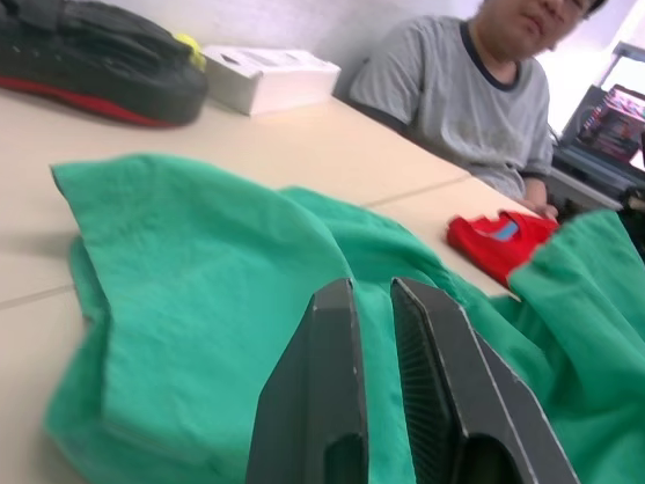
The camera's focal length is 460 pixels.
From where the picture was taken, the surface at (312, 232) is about twenty-eight centimetres away.
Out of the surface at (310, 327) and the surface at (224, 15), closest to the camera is the surface at (310, 327).
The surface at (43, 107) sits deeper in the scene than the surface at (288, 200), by seventeen centimetres.
